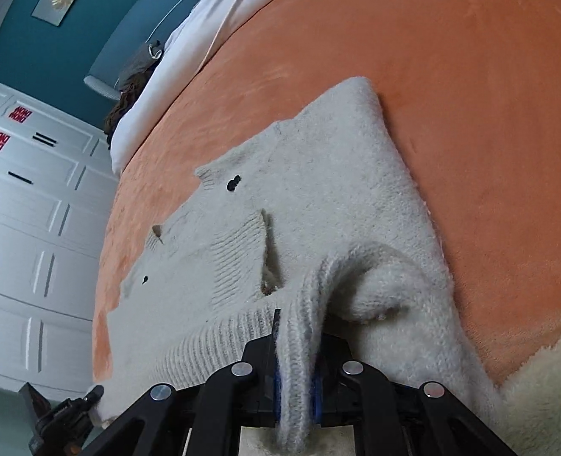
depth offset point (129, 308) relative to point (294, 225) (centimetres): 19.1
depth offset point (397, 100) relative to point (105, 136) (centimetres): -162.1
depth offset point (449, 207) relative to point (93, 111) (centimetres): -147.8
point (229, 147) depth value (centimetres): 33.8
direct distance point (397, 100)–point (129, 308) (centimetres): 45.9
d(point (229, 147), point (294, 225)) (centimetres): 20.4
